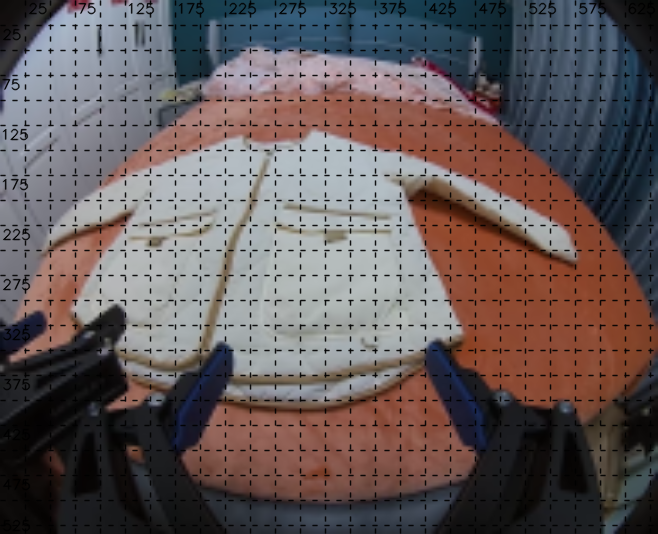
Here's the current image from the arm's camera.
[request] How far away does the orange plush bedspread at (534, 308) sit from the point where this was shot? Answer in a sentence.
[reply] It's 0.289 meters away.
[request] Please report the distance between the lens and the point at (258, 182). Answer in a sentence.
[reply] It's about 0.437 meters away.
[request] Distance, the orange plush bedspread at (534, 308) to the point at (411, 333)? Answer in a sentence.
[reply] It comes to 0.224 meters.
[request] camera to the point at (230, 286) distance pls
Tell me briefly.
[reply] 0.285 meters, roughly.
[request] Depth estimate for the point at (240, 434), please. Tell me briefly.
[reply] Somewhere near 0.199 meters.
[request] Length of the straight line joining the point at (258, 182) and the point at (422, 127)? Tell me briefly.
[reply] Around 0.678 meters, point to point.
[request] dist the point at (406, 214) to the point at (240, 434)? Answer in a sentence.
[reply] I'd say 0.366 meters.
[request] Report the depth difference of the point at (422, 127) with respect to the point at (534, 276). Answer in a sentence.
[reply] The point at (422, 127) is 0.439 meters farther back.
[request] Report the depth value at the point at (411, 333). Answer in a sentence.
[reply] It's roughly 0.251 meters from the lens.
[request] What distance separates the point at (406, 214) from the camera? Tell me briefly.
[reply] Close to 0.377 meters.
